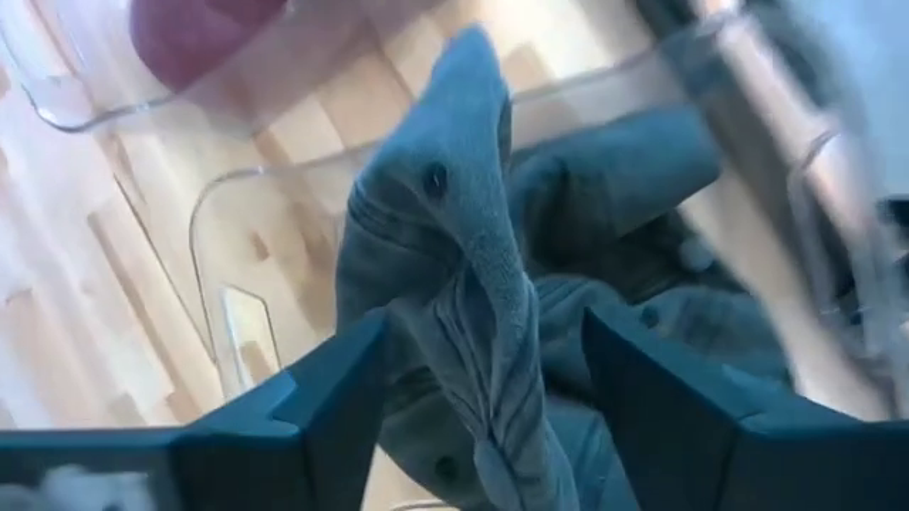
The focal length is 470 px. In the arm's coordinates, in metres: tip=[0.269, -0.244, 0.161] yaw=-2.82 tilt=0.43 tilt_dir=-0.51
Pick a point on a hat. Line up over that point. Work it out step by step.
Hat: pixel (469, 169)
Going straight down, the gripper lands at: (496, 332)
Gap right in the image ≈ -0.003 m
Gap up in the image ≈ 0.037 m
Image right, in the arm's axes = (cos(yaw), sin(yaw)) = (cos(-2.82), sin(-2.82)) = (-0.949, -0.316)
Image up, in the arm's axes = (-sin(yaw), cos(yaw)) = (0.316, -0.949)
Move = gap right × image right + gap up × image up = -0.003 × (-0.949, -0.316) + 0.037 × (0.316, -0.949) = (0.015, -0.034) m
Target = tip + move = (0.269, -0.244) + (0.015, -0.034) = (0.284, -0.278) m
Distance to move = √(0.015² + (-0.034)²) = 0.037 m
Already lined up (within 0.02 m)? 0.037 ≥ 0.02, so no
